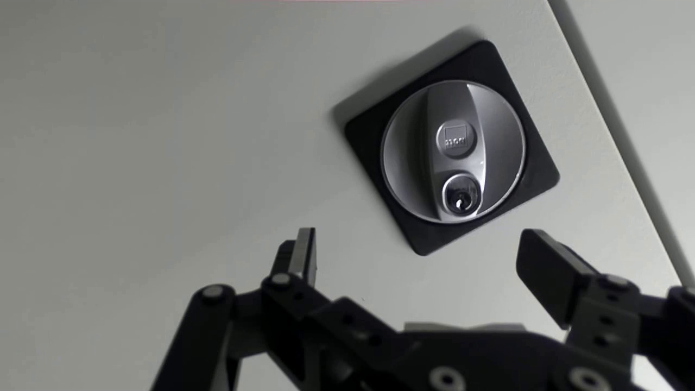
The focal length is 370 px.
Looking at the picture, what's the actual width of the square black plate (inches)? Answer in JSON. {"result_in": 3.4}
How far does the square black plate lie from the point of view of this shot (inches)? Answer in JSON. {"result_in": 7.3}
